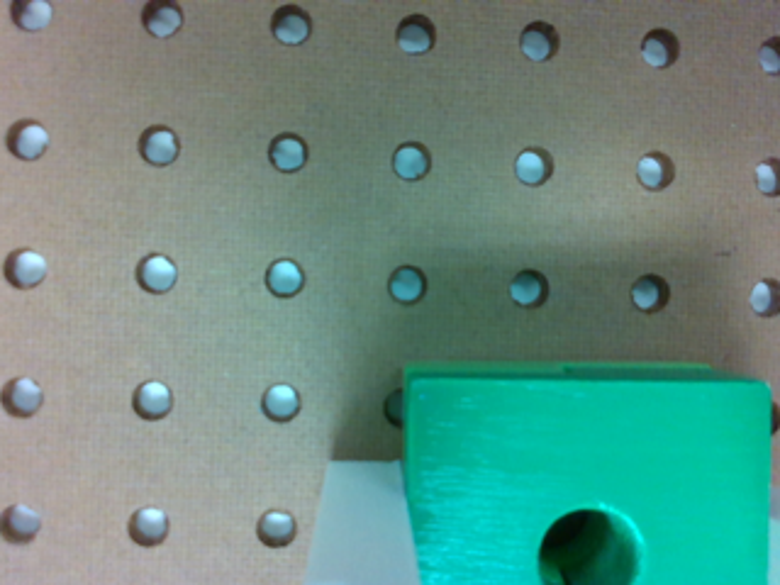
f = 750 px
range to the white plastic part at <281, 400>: 15.3 cm
